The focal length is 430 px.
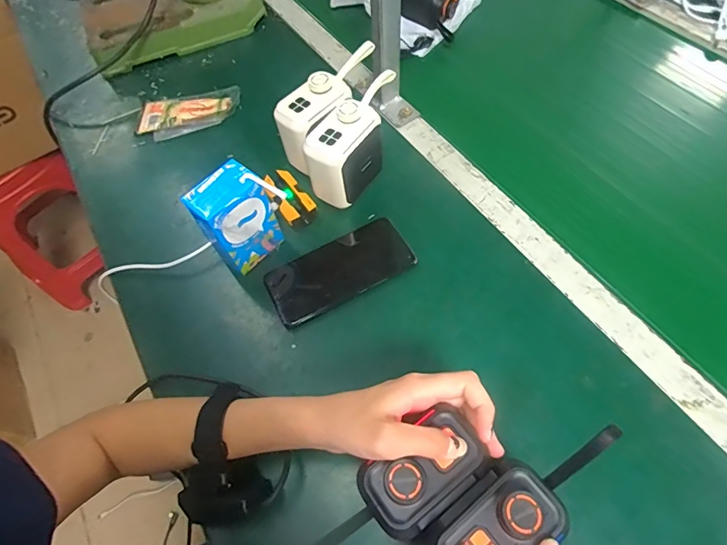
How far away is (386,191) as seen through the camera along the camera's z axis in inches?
20.65

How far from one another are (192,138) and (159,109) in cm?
9.4

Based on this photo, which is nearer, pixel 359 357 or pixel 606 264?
pixel 359 357

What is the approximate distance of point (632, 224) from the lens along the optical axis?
79.3 cm

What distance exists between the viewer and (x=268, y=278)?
47.3cm

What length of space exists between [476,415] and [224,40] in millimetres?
725

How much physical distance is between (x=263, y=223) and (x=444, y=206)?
20.8cm

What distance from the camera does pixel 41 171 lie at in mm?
1145

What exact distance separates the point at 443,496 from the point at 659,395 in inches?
9.39

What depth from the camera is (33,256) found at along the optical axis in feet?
4.318

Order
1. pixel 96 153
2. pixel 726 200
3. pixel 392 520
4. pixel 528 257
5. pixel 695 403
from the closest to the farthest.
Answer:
pixel 392 520, pixel 695 403, pixel 528 257, pixel 96 153, pixel 726 200

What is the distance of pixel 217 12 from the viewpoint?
71.2 centimetres

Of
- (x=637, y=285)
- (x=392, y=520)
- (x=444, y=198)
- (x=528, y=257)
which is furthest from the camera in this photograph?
(x=637, y=285)

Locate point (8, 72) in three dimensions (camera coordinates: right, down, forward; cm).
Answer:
(-88.7, -50.1, 107.1)

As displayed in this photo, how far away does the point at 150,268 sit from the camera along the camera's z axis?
0.492m

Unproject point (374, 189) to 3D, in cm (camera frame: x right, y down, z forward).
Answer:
(1.4, -10.2, 52.5)

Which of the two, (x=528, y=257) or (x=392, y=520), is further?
(x=528, y=257)

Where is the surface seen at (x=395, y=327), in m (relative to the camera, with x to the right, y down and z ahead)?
(0.032, 0.055, 0.430)

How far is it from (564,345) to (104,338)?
1.434 meters

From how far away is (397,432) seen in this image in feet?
0.891

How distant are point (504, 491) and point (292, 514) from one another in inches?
7.23

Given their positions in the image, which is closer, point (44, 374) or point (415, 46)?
point (415, 46)

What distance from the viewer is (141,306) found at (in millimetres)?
480
